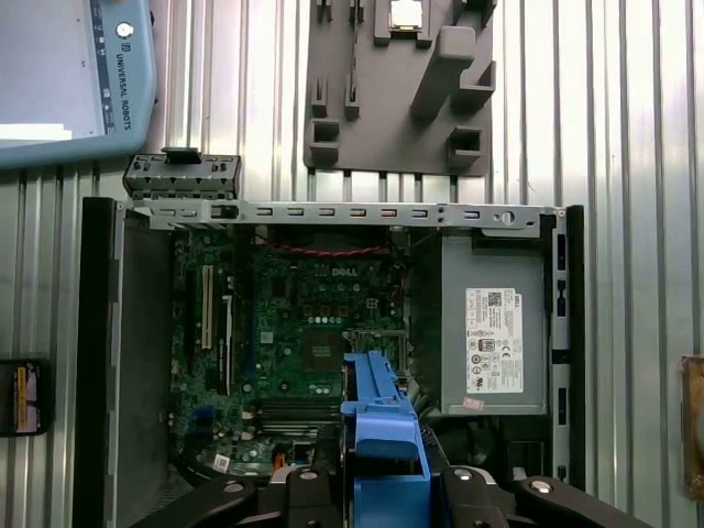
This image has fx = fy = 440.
> Tell me the distance between the camera and the spot at [32, 191].
A: 19 inches
B: 11 inches
A
> Camera-wise, the spot at [185, 508] or the spot at [42, 360], which is closer?
A: the spot at [185, 508]
B: the spot at [42, 360]
A
> Work out how far the spot at [74, 191] is from the camera's viewpoint.
A: 6 inches
B: 19 inches
C: 11 inches
B
> The motherboard at [309, 331] to the spot at [185, 508], how far?
A: 28 inches
B: 14 inches
B
> Can you tell how far the motherboard at [309, 331] is from the camera?
A: 8 inches
B: 2 inches
C: 4 inches
D: 18 inches
D
> Between the spot at [501, 20] and the spot at [42, 360], how far is it?
A: 25 inches
B: 12 inches
C: 8 inches
D: 17 inches
A
